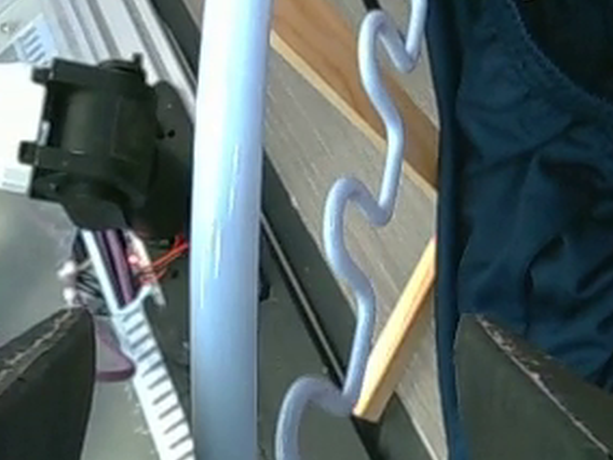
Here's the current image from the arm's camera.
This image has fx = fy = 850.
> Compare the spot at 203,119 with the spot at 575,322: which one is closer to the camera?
the spot at 203,119
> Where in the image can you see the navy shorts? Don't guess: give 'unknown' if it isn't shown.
564,141
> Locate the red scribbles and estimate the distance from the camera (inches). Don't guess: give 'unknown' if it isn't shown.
unknown
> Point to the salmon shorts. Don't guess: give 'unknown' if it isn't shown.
unknown
